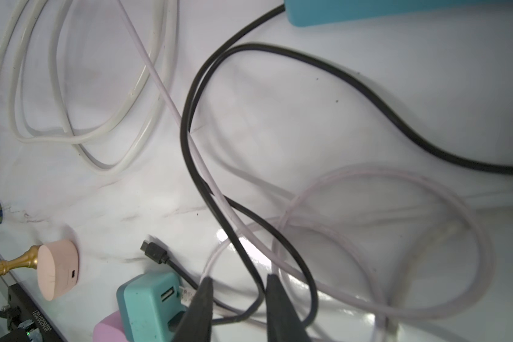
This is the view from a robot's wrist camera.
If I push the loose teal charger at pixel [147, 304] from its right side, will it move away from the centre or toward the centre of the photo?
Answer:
away from the centre
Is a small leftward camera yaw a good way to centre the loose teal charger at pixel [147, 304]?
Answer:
yes
